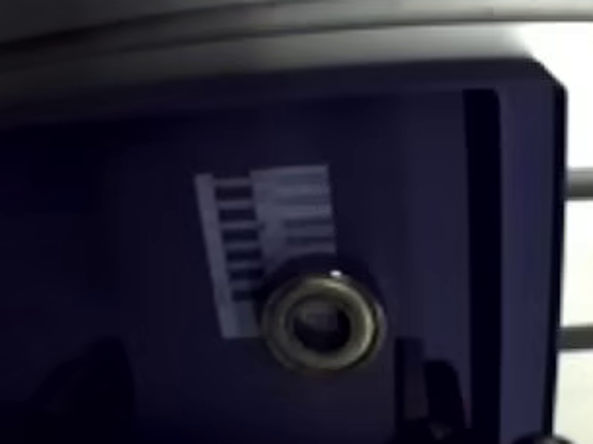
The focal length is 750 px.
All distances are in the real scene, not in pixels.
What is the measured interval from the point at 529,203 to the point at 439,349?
2.41 inches

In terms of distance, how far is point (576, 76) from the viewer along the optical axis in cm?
18.3

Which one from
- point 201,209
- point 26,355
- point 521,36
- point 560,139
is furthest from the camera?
point 26,355

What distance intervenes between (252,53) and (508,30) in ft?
0.22

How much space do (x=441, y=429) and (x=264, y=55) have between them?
11.0 cm

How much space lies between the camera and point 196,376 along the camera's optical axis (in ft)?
0.73

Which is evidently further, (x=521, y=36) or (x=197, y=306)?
(x=197, y=306)

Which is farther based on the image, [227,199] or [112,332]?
[112,332]

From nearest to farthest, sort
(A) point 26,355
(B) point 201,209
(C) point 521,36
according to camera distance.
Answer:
(C) point 521,36
(B) point 201,209
(A) point 26,355

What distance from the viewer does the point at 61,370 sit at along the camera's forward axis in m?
0.16

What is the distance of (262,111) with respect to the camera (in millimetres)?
190

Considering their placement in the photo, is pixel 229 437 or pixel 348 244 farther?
pixel 229 437

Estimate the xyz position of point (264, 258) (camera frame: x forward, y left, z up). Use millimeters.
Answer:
(205, 9, -10)

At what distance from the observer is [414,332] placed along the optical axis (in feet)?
0.69

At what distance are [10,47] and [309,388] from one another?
134 mm

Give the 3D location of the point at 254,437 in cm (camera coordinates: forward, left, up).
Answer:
(23.0, 1.4, -6.8)

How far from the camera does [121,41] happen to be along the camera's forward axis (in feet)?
0.65

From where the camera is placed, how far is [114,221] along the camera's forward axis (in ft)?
0.68

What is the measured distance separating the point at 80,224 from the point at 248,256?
0.05m

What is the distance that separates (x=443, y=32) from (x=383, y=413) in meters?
0.11

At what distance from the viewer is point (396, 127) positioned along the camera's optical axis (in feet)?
0.61

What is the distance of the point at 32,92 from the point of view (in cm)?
20.3

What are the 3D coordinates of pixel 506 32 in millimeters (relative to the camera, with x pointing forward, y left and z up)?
(181, -52, 49)
